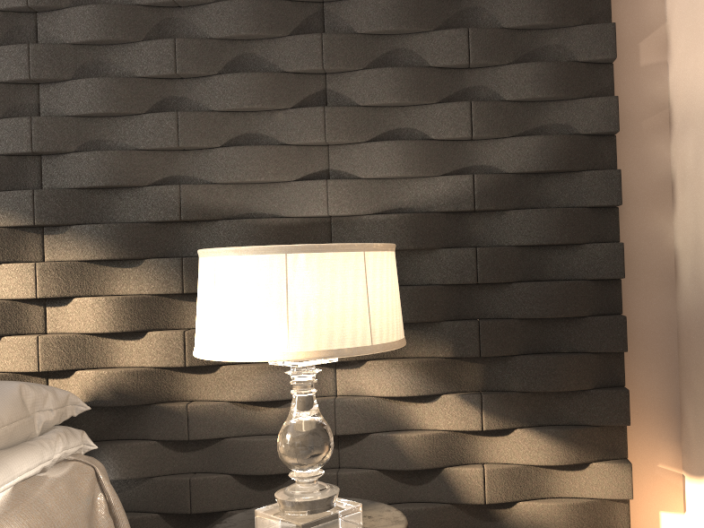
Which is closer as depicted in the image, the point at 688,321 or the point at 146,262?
the point at 688,321

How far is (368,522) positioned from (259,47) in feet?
4.23

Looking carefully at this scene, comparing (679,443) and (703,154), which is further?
(679,443)

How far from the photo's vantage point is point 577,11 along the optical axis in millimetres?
2095

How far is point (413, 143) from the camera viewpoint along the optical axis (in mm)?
2133

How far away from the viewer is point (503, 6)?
2.12 m

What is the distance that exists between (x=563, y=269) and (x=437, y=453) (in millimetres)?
609

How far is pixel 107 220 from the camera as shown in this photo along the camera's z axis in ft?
7.46

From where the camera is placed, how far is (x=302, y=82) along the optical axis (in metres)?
2.20

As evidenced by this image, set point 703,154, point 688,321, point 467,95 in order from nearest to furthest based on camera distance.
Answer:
1. point 703,154
2. point 688,321
3. point 467,95

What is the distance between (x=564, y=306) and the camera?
2084 millimetres

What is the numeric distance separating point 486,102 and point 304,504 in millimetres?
1131

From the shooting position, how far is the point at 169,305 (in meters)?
2.25

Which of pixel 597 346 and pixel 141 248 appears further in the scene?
pixel 141 248

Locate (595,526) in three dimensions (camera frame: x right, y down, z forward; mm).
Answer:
(659, 716, 2094)

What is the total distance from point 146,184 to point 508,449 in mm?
1231

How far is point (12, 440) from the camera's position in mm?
1953

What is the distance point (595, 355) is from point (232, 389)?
3.26 ft

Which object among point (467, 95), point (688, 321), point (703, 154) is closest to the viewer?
point (703, 154)

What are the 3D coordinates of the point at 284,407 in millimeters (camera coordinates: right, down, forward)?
(-182, 394, 2208)

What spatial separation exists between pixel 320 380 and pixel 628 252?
36.7 inches

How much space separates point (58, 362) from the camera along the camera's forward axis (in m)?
2.26

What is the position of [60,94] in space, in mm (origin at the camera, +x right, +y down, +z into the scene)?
(-796, -468, 2281)
